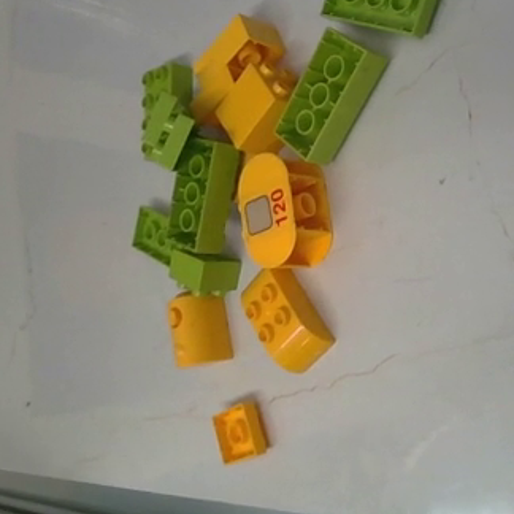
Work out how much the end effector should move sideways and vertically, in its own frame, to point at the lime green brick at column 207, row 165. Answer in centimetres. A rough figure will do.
Left by 4 centimetres, down by 4 centimetres
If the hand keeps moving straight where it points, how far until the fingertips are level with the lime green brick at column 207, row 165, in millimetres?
272 millimetres
